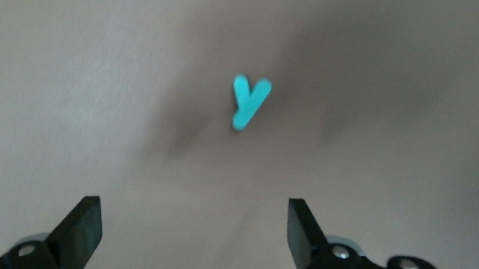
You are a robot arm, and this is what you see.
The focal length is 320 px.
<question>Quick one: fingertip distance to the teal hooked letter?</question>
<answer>0.07 m.</answer>
